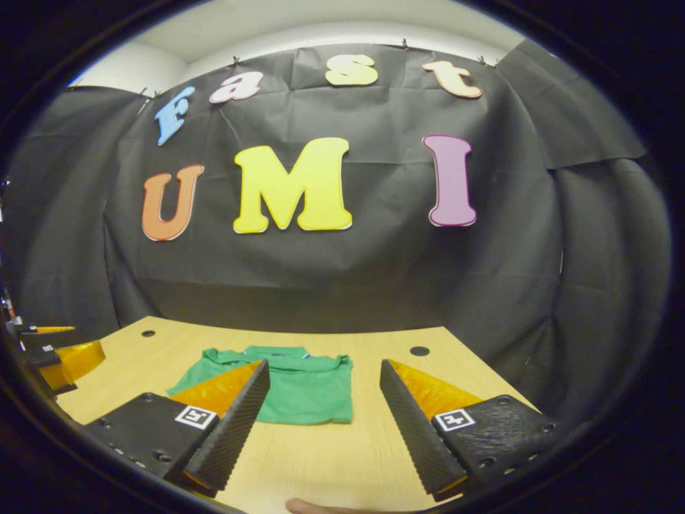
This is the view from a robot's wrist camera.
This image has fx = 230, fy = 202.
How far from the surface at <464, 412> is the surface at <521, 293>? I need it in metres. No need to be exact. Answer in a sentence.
In the real scene, the surface at <521, 293> and the surface at <464, 412> are separated by 0.73 m, point to point.
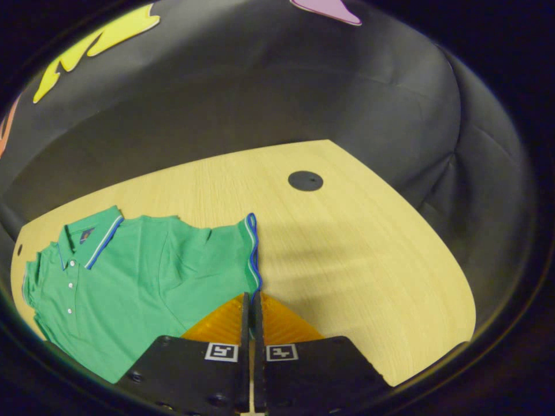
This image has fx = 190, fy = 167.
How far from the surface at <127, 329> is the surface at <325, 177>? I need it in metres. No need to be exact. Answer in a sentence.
In the real scene, the surface at <325, 177> and the surface at <127, 329> are separated by 0.35 m, point to point.
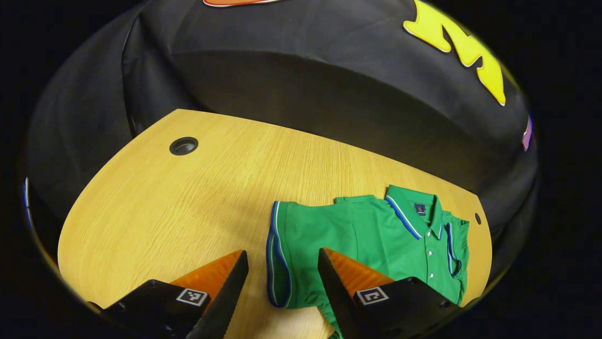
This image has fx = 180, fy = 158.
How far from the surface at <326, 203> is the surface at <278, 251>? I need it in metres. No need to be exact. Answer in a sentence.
In the real scene, the surface at <278, 251> and the surface at <326, 203> are separated by 0.10 m, point to point.
